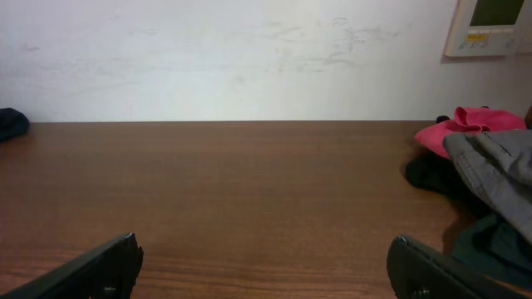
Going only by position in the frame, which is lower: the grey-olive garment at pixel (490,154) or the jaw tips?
In the frame, the jaw tips appear lower than the grey-olive garment at pixel (490,154).

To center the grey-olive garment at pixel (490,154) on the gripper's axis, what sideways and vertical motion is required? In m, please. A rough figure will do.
Move the gripper 0.29 m to the right and 0.08 m down.

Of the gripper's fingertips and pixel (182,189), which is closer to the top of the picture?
Pixel (182,189) is nearer the top of the picture than the gripper's fingertips.

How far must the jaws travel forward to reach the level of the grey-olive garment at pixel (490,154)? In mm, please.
238 mm forward.

